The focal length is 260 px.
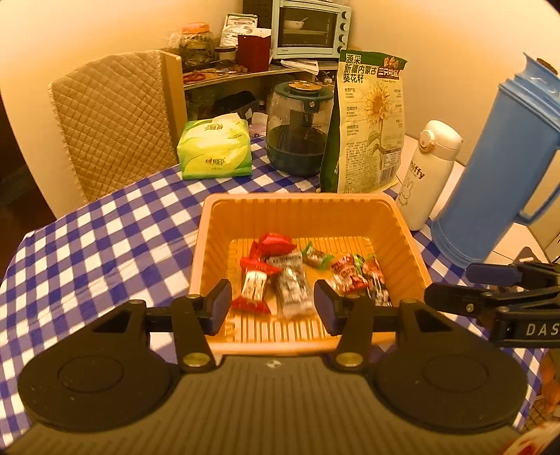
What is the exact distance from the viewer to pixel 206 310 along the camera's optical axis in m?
0.096

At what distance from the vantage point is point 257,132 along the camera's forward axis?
45.96 inches

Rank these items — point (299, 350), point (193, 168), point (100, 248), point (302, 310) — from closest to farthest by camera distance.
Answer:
point (299, 350) → point (302, 310) → point (100, 248) → point (193, 168)

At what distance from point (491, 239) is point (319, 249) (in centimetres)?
28.7

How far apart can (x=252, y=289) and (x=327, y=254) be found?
11.8 centimetres

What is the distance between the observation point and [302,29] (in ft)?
3.038

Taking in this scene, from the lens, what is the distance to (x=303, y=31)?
0.936m

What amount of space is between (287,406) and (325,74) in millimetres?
1370

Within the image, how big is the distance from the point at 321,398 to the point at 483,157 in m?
0.385

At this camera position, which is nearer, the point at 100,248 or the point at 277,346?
the point at 277,346

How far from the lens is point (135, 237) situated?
367 mm

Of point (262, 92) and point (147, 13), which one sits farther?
point (262, 92)

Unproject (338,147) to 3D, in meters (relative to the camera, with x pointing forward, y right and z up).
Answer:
(0.378, 0.098, 0.112)

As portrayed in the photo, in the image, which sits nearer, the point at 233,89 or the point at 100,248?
the point at 100,248

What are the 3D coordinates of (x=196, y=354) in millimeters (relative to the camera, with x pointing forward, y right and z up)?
(62, -21, -36)

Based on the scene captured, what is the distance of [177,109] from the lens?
830mm

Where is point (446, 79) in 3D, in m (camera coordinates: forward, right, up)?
(0.754, 0.690, 0.566)

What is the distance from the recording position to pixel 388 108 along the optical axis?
402 mm

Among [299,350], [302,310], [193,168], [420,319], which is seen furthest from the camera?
[193,168]

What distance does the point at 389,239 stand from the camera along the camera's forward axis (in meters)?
0.342

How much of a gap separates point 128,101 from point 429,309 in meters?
1.000

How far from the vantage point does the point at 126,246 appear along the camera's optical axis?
353 millimetres

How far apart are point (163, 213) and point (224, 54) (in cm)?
80.2
